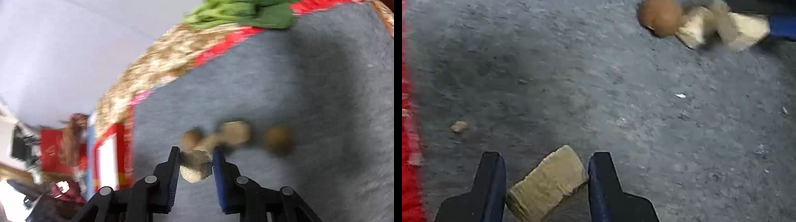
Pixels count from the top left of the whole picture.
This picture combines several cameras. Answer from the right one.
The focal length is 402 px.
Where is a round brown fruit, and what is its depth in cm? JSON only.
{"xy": [660, 15], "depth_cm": 22.8}
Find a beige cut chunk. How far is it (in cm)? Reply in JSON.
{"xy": [548, 187], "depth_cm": 11.5}
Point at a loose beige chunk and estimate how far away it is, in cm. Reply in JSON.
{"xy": [695, 27], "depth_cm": 22.8}
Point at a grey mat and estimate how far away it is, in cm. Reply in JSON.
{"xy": [551, 23], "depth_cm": 21.7}
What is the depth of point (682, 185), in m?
0.19
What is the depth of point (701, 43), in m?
0.23
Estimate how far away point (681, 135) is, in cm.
20.4
